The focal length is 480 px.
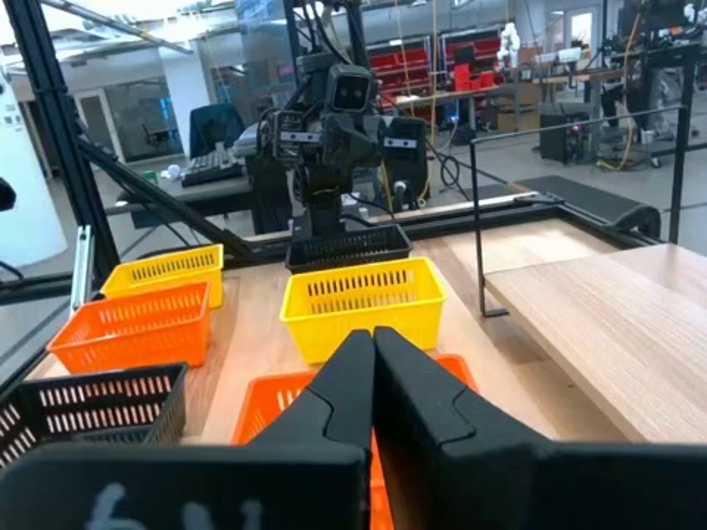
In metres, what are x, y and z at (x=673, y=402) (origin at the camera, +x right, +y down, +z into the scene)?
(0.188, 0.081, 0.288)

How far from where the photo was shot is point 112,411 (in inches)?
15.49

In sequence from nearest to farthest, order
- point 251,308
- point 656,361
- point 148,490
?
point 148,490 < point 656,361 < point 251,308

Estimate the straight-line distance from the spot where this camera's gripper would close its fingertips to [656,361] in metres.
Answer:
0.297

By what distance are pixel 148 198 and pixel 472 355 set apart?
551mm

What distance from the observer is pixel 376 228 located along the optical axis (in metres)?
0.731

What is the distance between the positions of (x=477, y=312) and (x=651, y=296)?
0.512 feet

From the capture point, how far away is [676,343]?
34.3 centimetres

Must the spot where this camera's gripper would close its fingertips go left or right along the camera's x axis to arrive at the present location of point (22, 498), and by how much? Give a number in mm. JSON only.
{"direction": "left", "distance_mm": 29}

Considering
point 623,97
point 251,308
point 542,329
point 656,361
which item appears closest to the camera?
point 656,361

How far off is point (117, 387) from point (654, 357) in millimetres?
412

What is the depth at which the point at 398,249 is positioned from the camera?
0.706m

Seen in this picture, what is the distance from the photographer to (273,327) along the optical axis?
542 millimetres

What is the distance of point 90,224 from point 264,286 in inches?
12.10

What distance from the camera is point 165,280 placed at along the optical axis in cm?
64.8

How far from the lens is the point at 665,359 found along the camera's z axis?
1.073 ft

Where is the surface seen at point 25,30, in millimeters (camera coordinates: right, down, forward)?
(-453, -325, 624)

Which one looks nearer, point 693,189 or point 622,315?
point 622,315

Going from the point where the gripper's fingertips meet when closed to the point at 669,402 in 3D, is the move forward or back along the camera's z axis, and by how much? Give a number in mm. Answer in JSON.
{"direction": "forward", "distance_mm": 179}

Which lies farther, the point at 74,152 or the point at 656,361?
the point at 74,152

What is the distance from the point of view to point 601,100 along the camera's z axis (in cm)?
488.2

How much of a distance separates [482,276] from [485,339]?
7.7 cm

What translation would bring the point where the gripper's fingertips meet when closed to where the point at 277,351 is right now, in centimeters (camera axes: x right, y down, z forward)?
(-8.3, 7.0, 37.9)

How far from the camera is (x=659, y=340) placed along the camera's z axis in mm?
348

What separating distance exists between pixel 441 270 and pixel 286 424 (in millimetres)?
587

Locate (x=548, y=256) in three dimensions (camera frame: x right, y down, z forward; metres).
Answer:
(0.250, -0.010, 0.625)

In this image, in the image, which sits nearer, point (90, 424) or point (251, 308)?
point (90, 424)
